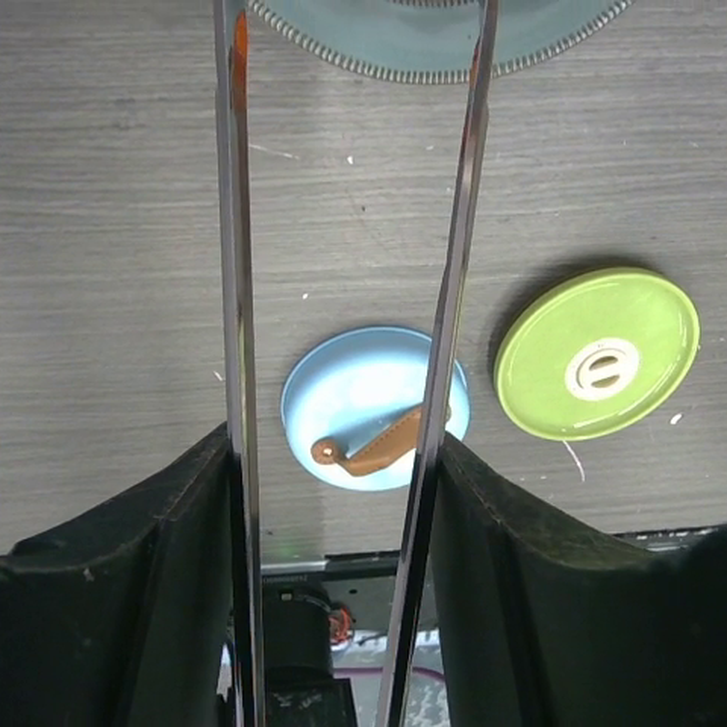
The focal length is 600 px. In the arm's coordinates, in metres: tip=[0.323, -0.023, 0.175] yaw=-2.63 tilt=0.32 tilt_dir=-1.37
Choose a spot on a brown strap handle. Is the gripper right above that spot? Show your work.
Brown strap handle: pixel (399, 438)
Spot straight below the gripper: (303, 218)
Gap right in the image ≈ 0.049 m
Gap up in the image ≈ -0.116 m
Image right, in the arm's axes = (cos(yaw), sin(yaw)) = (cos(-2.63), sin(-2.63)) = (-0.872, -0.490)
Image up, in the arm's axes = (-sin(yaw), cos(yaw)) = (0.490, -0.872)
Move = gap right × image right + gap up × image up = 0.049 × (-0.872, -0.490) + (-0.116) × (0.490, -0.872) = (-0.100, 0.077) m
Target = tip + move = (0.323, -0.023) + (-0.100, 0.077) = (0.223, 0.054) m
Distance to move = √((-0.100)² + 0.077²) = 0.126 m
Lined up (within 0.02 m)? 0.126 ≥ 0.02, so no
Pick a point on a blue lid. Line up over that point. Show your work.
Blue lid: pixel (359, 382)
Spot straight below the gripper: (303, 218)
Gap right in the image ≈ 0.028 m
Gap up in the image ≈ -0.083 m
Image right, in the arm's axes = (cos(yaw), sin(yaw)) = (cos(-2.63), sin(-2.63)) = (-0.872, -0.490)
Image up, in the arm's axes = (-sin(yaw), cos(yaw)) = (0.490, -0.872)
Move = gap right × image right + gap up × image up = 0.028 × (-0.872, -0.490) + (-0.083) × (0.490, -0.872) = (-0.065, 0.059) m
Target = tip + move = (0.323, -0.023) + (-0.065, 0.059) = (0.258, 0.036) m
Distance to move = √((-0.065)² + 0.059²) = 0.088 m
Lined up before moving (within 0.02 m)? 0.088 ≥ 0.02, so no
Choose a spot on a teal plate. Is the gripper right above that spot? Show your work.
Teal plate: pixel (409, 41)
Spot straight below the gripper: (303, 218)
Gap right in the image ≈ 0.041 m
Gap up in the image ≈ 0.078 m
Image right, in the arm's axes = (cos(yaw), sin(yaw)) = (cos(-2.63), sin(-2.63)) = (-0.872, -0.490)
Image up, in the arm's axes = (-sin(yaw), cos(yaw)) = (0.490, -0.872)
Move = gap right × image right + gap up × image up = 0.041 × (-0.872, -0.490) + 0.078 × (0.490, -0.872) = (0.002, -0.088) m
Target = tip + move = (0.323, -0.023) + (0.002, -0.088) = (0.325, -0.111) m
Distance to move = √(0.002² + (-0.088)²) = 0.088 m
Lined up (within 0.02 m)? 0.088 ≥ 0.02, so no
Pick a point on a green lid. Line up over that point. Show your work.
Green lid: pixel (602, 349)
Spot straight below the gripper: (303, 218)
Gap right in the image ≈ 0.166 m
Gap up in the image ≈ -0.076 m
Image right, in the arm's axes = (cos(yaw), sin(yaw)) = (cos(-2.63), sin(-2.63)) = (-0.872, -0.490)
Image up, in the arm's axes = (-sin(yaw), cos(yaw)) = (0.490, -0.872)
Move = gap right × image right + gap up × image up = 0.166 × (-0.872, -0.490) + (-0.076) × (0.490, -0.872) = (-0.182, -0.015) m
Target = tip + move = (0.323, -0.023) + (-0.182, -0.015) = (0.141, -0.038) m
Distance to move = √((-0.182)² + (-0.015)²) = 0.183 m
Lined up before moving (within 0.02 m)? 0.183 ≥ 0.02, so no
